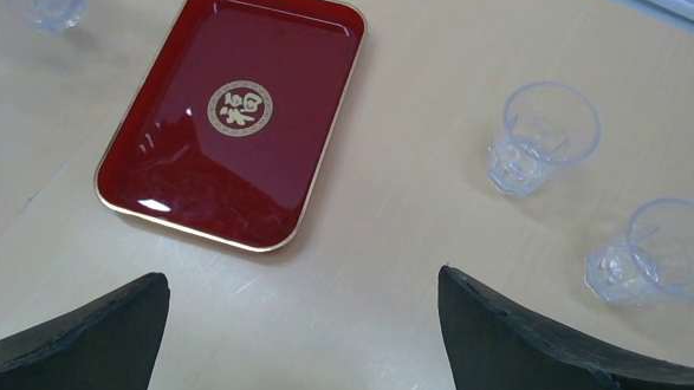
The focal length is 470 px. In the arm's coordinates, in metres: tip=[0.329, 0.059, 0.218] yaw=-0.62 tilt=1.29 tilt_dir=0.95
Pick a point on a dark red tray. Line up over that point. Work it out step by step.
Dark red tray: at (214, 155)
Where the gripper would land: (314, 360)
Error right in the picture ≈ -0.080 m
Error up in the picture ≈ 0.160 m
Picture right, in the arm's axes = (cos(yaw), sin(yaw)) = (cos(-0.62), sin(-0.62)) = (0.814, -0.581)
Picture up, in the arm's axes = (-sin(yaw), cos(yaw)) = (0.581, 0.814)
Move = error right × picture right + error up × picture up = -0.080 × (0.814, -0.581) + 0.160 × (0.581, 0.814) = (0.028, 0.177) m
New position = tip + move = (0.329, 0.059) + (0.028, 0.177) = (0.357, 0.236) m
Distance to move = √(0.028² + 0.177²) = 0.179 m
Lined up to begin with (within 0.02 m)? 0.179 ≥ 0.02, so no
